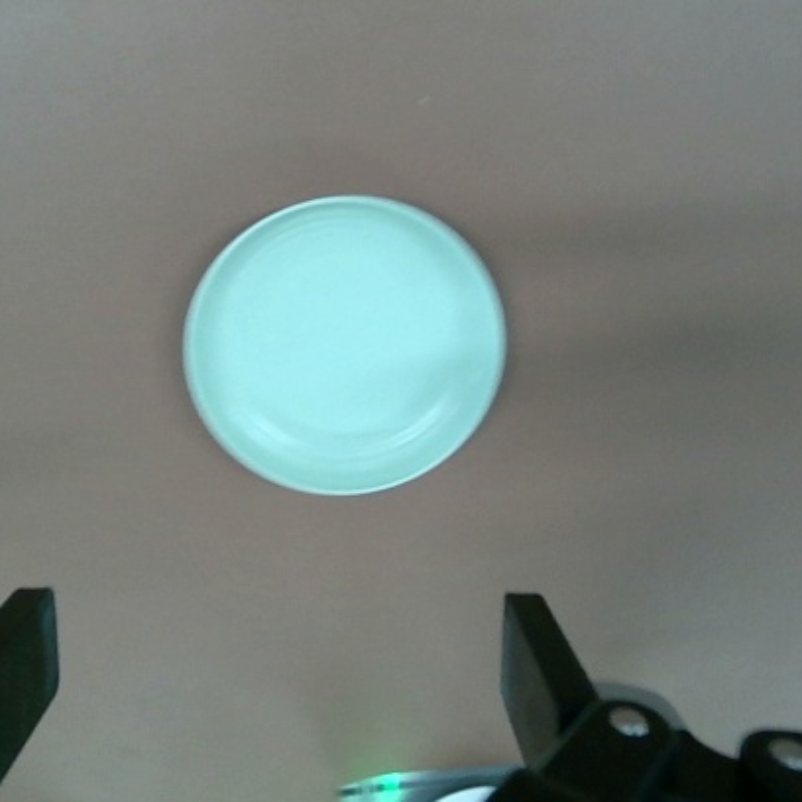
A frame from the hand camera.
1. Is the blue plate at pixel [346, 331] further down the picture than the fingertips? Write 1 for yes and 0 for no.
0.
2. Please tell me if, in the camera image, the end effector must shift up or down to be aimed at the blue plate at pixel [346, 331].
In this camera frame, the fingers aim at the blue plate once they move up.
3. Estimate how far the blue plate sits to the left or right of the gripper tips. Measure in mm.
The off-center distance of the blue plate from the gripper centerline is 21 mm to the right.
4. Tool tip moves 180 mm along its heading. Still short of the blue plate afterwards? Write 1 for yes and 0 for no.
1
